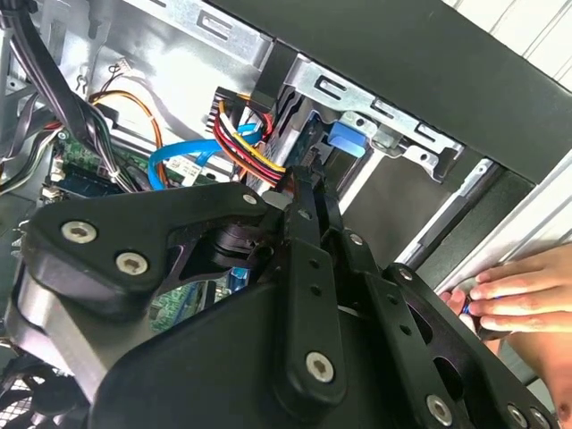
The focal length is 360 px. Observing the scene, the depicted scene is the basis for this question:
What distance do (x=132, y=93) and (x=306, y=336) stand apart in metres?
0.287

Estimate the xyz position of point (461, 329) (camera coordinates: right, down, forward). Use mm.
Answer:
(50, 33, 99)

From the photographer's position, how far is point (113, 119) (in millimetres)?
295

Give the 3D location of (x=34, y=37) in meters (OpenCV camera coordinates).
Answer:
(-0.110, -0.077, 0.155)

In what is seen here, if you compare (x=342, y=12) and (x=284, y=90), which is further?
(x=284, y=90)

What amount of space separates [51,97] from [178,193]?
0.122 m

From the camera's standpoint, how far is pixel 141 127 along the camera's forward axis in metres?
0.300

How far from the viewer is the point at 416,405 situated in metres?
0.063

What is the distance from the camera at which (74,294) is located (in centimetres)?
6.6

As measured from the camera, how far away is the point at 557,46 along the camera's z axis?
0.289 metres

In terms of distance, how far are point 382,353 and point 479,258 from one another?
396 millimetres

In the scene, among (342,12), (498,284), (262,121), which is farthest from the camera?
(498,284)

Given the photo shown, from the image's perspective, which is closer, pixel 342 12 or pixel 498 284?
pixel 342 12

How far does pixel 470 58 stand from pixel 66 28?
0.225 metres

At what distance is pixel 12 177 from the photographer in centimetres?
30.2

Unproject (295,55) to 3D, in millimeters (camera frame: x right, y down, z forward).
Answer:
(4, -57, 128)

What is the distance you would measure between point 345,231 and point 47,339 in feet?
0.316

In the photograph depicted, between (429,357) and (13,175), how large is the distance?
360 mm

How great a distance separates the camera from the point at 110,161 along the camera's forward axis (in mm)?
235

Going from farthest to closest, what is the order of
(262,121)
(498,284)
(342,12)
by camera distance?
(498,284) > (262,121) > (342,12)

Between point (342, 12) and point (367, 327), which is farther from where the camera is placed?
point (342, 12)

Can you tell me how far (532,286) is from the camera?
36.9 centimetres

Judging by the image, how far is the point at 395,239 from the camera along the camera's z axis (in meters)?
0.203
